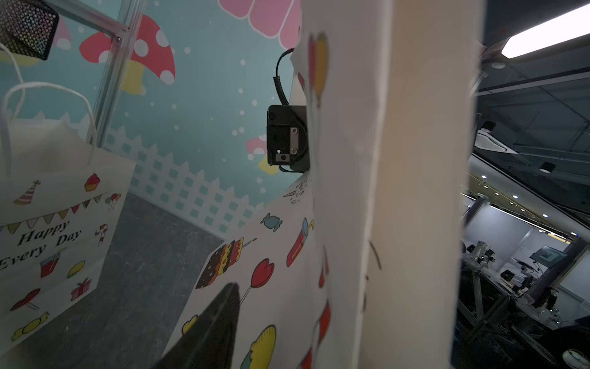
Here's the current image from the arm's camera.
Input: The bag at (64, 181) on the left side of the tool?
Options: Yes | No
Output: Yes
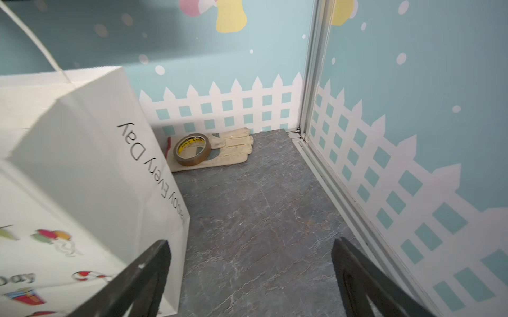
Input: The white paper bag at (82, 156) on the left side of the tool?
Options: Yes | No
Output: Yes
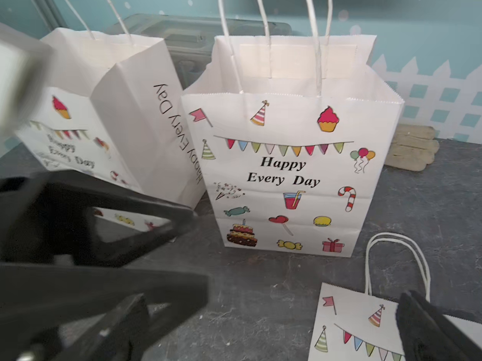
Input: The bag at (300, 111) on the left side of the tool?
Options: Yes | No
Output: No
